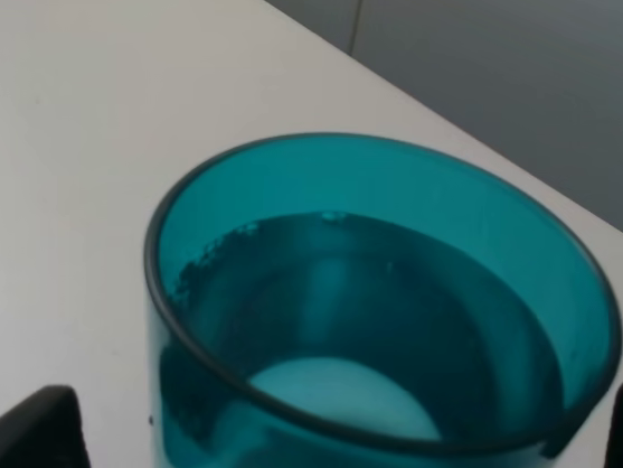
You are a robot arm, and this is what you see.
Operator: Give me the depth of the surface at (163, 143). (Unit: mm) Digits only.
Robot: 259
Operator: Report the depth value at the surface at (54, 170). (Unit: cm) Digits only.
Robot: 23.8
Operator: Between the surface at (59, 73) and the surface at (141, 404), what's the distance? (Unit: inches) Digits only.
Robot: 6.4
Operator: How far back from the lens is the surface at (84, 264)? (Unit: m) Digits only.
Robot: 0.209
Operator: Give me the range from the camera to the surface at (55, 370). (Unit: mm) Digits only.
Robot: 179
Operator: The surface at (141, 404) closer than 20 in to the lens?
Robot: Yes
